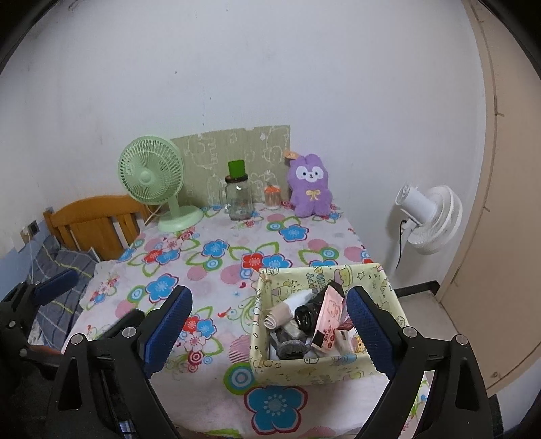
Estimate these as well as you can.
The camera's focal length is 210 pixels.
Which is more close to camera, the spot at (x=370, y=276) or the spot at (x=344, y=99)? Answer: the spot at (x=370, y=276)
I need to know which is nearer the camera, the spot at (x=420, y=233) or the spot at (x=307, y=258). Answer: the spot at (x=307, y=258)
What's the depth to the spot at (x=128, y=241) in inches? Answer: 33.2 in
